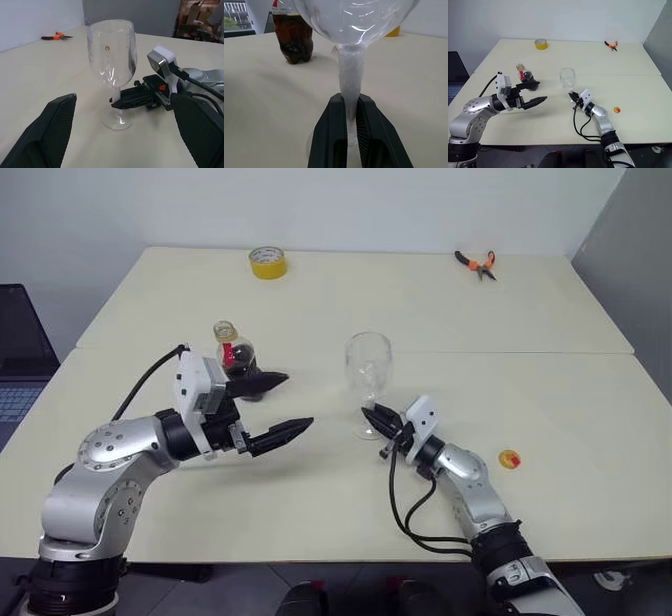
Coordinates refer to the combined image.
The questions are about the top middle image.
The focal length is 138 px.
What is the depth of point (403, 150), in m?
0.059
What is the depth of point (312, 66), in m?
0.308
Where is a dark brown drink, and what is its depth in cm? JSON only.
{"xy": [294, 38], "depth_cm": 26.7}
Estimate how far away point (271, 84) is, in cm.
23.7
